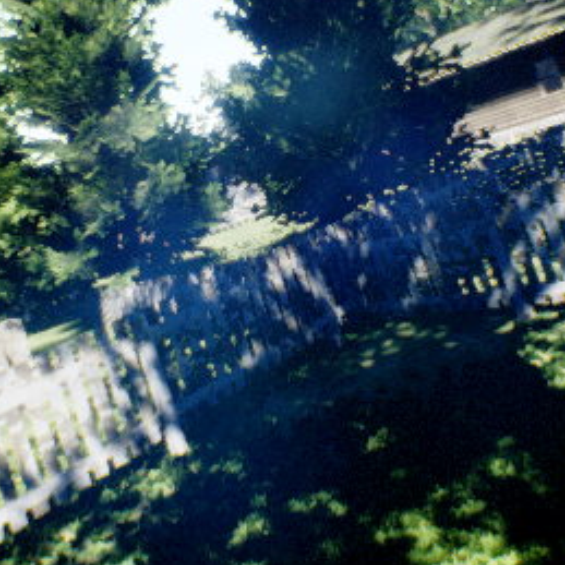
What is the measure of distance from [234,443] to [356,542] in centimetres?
247

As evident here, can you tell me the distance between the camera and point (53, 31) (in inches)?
632

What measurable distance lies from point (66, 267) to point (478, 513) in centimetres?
1367

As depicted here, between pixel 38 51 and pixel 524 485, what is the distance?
47.9 feet

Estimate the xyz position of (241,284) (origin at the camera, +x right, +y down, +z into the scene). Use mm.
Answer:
(-482, -18, 8027)

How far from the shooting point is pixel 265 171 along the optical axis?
44.4 ft

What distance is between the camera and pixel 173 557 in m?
5.27

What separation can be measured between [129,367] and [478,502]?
360cm

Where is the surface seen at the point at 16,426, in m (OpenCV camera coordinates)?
(-2.26, 1.17, 6.11)

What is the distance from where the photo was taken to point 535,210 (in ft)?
23.9

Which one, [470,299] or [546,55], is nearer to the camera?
[470,299]

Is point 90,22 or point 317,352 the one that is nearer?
point 317,352

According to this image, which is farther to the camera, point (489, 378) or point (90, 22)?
point (90, 22)

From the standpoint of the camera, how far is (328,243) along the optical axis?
362 inches

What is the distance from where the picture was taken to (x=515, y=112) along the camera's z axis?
31062 mm

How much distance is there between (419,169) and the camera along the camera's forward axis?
43.1 ft

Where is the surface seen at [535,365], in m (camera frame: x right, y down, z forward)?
(2.16, 0.66, 6.30)

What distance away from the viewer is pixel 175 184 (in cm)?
1594

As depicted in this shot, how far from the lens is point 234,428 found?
7442 millimetres

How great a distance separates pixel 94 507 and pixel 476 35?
32.3 metres

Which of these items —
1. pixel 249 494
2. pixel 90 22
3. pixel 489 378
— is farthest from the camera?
pixel 90 22

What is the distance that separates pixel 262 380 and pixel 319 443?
2.58 m

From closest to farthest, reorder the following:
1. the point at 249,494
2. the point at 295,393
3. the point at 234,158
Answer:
the point at 249,494 → the point at 295,393 → the point at 234,158
